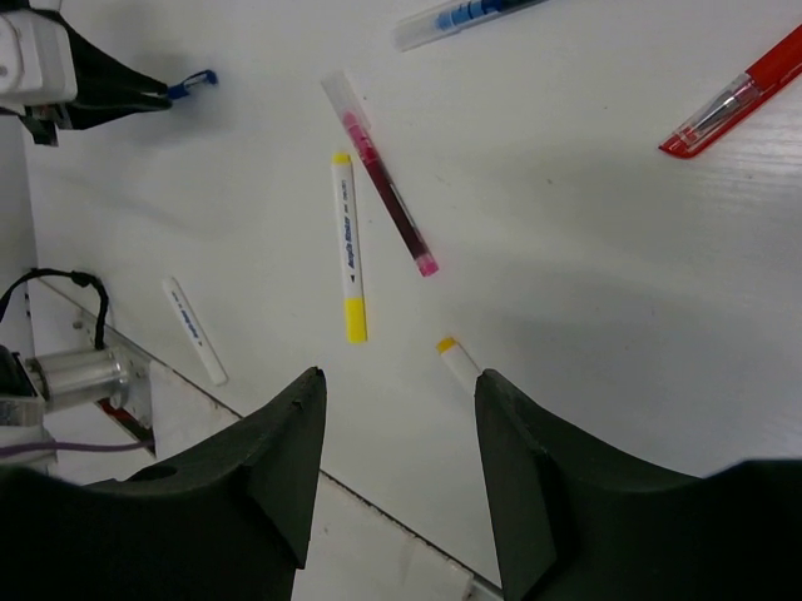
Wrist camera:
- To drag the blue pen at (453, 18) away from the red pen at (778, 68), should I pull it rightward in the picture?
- No
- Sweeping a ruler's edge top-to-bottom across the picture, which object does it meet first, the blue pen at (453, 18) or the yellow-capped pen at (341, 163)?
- The blue pen
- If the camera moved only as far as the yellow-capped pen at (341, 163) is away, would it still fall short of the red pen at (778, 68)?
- No
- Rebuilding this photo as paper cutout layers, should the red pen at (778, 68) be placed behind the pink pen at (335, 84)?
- No
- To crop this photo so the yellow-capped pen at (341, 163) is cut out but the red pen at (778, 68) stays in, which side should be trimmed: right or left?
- Left
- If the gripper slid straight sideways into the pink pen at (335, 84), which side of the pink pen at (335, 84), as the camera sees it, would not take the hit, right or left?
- Left
